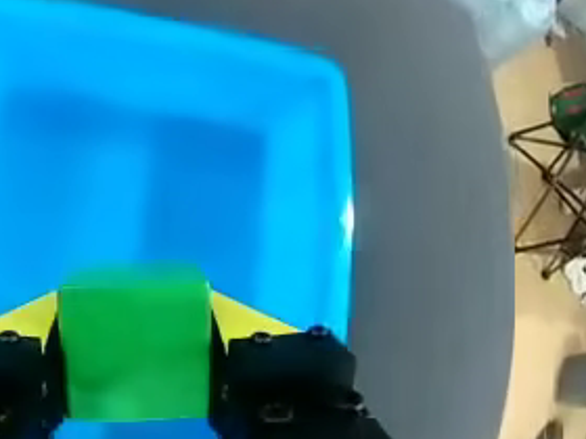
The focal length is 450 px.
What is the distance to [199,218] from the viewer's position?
0.219 meters

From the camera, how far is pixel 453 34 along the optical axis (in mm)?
352

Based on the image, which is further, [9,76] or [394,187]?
[394,187]

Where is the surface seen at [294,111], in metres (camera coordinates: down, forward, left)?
(-0.052, 0.214, -0.001)

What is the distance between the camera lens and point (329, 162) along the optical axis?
0.602 ft

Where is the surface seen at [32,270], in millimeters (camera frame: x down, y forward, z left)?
(28, 179, 117)

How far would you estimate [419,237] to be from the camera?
0.285m

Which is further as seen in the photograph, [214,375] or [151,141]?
[151,141]

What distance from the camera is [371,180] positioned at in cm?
27.6

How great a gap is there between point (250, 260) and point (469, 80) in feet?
0.823

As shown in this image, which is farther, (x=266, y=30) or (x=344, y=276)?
(x=266, y=30)

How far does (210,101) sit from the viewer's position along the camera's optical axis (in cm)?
21.1

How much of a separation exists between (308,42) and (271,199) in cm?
11.7

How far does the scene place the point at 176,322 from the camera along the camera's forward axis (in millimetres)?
95

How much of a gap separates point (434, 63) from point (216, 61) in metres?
0.220

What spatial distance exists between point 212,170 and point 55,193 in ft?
0.265

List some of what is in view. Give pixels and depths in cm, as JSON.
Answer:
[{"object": "green cube", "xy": [132, 345], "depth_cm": 9.2}]

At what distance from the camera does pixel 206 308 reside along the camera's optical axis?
0.321ft
